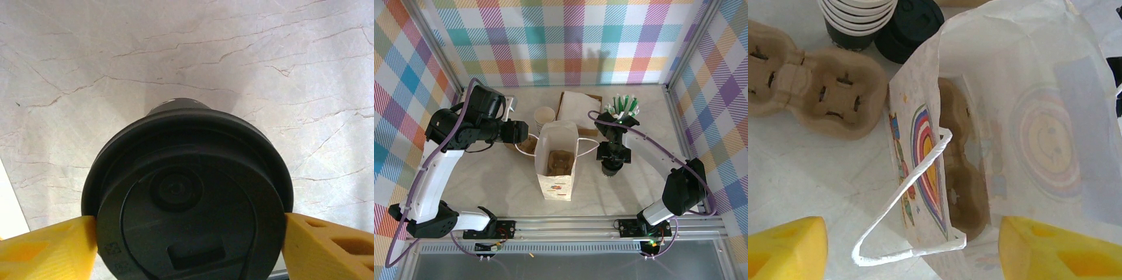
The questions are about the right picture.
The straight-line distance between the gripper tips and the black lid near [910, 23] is 35.5 centimeters.
